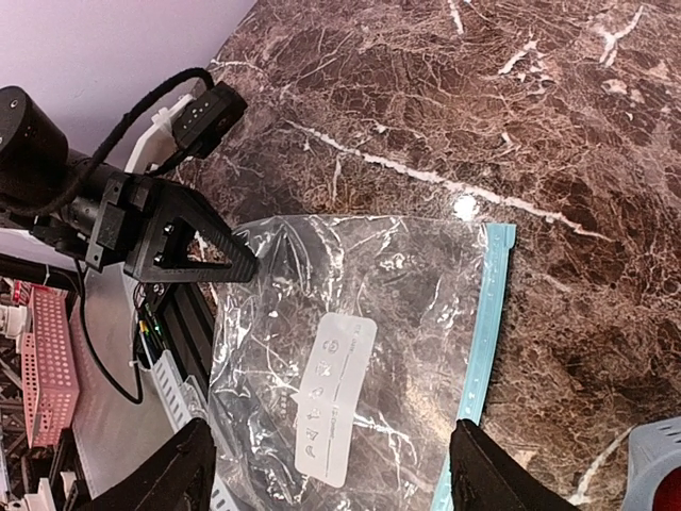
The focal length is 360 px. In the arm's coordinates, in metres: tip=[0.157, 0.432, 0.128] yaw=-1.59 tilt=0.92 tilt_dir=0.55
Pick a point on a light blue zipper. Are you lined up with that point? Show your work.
Light blue zipper: at (500, 233)
Going straight down, the gripper lands at: (453, 397)
Gap right in the picture ≈ 0.035 m
Gap up in the picture ≈ 0.089 m
Picture right, in the arm's axes = (cos(yaw), sin(yaw)) = (cos(-1.59), sin(-1.59)) = (-0.019, -1.000)
Picture up, in the arm's axes = (-sin(yaw), cos(yaw)) = (1.000, -0.019)
Move = gap right × picture right + gap up × picture up = 0.035 × (-0.019, -1.000) + 0.089 × (1.000, -0.019) = (0.088, -0.037) m
Target = tip + move = (0.157, 0.432) + (0.088, -0.037) = (0.245, 0.395) m
Length of the move = √(0.088² + (-0.037)²) = 0.095 m
Lined up (within 0.02 m)? 0.095 ≥ 0.02, so no
